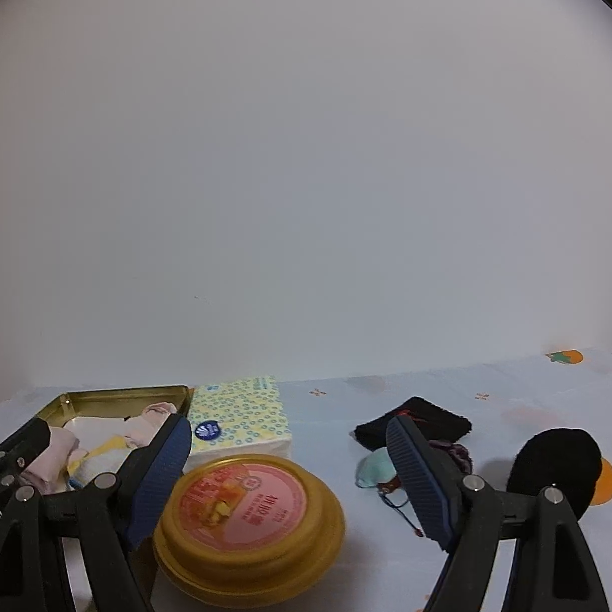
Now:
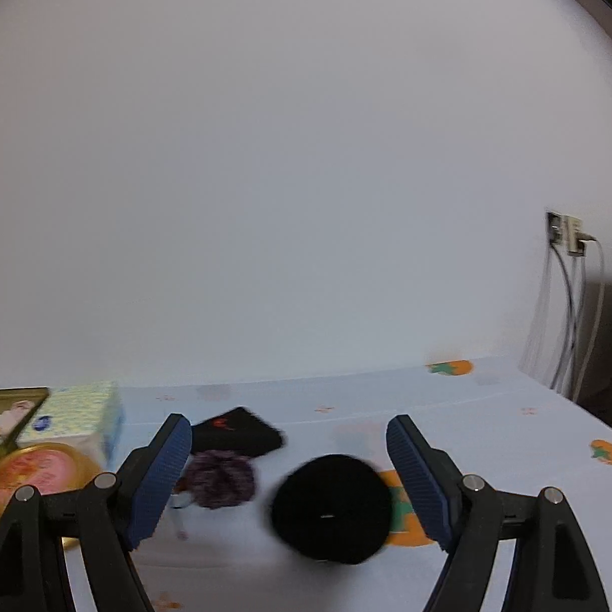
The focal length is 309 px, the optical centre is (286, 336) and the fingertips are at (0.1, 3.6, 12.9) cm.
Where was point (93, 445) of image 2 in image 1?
[289, 451]
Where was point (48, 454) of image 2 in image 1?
[251, 469]
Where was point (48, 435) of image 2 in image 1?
[226, 445]
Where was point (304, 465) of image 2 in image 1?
[527, 442]
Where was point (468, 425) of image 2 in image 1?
[599, 407]
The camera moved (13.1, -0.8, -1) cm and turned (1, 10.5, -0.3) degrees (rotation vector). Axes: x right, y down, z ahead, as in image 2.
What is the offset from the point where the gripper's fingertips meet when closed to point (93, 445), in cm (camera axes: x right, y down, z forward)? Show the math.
Match in image 1: (289, 451)
Lens distortion: too large to triangulate
Depth by eye ≈ 22.0 cm
Right of the camera ≈ -16.9 cm
Down from the camera ≈ 9.6 cm
Offset = (right, down, depth) − fingertips = (-16.9, 9.6, 22.0) − (0.1, 3.6, 12.9) = (-17.0, 6.0, 9.1) cm
Is that point where the fingertips would close? no
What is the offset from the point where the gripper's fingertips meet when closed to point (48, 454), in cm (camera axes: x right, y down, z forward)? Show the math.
Match in image 1: (251, 469)
Lens distortion: too large to triangulate
Depth by eye ≈ 17.2 cm
Right of the camera ≈ -18.3 cm
Down from the camera ≈ 9.1 cm
Offset = (right, down, depth) − fingertips = (-18.3, 9.1, 17.2) − (0.1, 3.6, 12.9) = (-18.4, 5.5, 4.3) cm
Is that point where the fingertips would close? no
